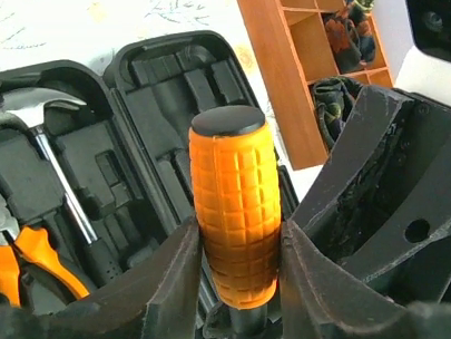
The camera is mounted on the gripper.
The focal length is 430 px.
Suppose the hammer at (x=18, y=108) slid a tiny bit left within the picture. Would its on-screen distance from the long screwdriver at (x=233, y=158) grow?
yes
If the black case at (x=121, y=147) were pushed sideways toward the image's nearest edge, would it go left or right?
left
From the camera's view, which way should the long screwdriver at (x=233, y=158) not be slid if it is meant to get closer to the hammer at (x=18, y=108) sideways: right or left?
right
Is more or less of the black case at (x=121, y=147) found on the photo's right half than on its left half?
less
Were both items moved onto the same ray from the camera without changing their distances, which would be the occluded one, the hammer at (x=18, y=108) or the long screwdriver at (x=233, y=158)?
the hammer
